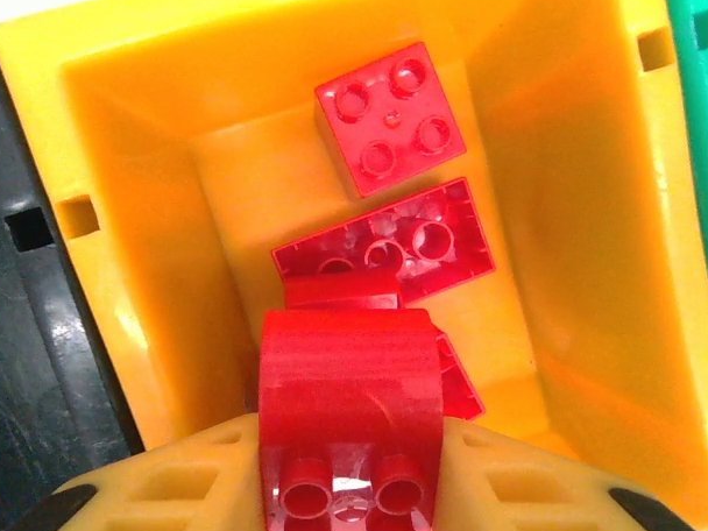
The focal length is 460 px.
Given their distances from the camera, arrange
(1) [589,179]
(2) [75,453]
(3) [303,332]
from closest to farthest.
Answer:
(3) [303,332] → (1) [589,179] → (2) [75,453]

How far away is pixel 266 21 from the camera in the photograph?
8.8 centimetres

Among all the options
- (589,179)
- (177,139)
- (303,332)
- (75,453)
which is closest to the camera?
(303,332)

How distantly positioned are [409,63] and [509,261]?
0.272ft

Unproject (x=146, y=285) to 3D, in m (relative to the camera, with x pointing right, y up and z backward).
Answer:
(-0.041, -0.004, -0.089)

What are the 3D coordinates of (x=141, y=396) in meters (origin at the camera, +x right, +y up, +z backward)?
(-0.041, -0.025, -0.087)

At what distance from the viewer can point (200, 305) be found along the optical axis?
4.62 inches

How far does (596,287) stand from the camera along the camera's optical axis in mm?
121

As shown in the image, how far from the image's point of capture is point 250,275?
0.16m

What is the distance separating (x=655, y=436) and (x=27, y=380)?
0.20 m

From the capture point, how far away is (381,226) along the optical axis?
14.4 cm

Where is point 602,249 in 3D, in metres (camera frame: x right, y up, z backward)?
(0.061, 0.004, -0.113)

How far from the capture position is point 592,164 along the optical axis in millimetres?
108

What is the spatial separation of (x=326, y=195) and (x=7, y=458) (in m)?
0.15

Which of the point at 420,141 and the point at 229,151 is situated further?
the point at 229,151

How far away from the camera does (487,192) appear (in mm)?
166

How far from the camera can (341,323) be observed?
8.4 cm

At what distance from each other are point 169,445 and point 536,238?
0.12 meters

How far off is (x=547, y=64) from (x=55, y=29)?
0.10 m

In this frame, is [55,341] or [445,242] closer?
[55,341]

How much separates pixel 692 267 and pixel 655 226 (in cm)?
1.1

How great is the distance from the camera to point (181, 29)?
8.2cm

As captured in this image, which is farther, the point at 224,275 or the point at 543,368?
the point at 543,368
